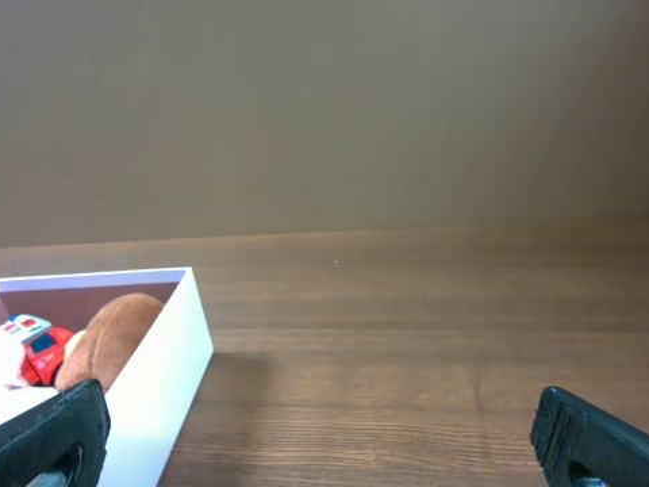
L/R of the brown plush @ column 118, row 329 w.r.t. gripper	left
fingertips to the brown plush @ column 118, row 329 along approach axis	186 mm
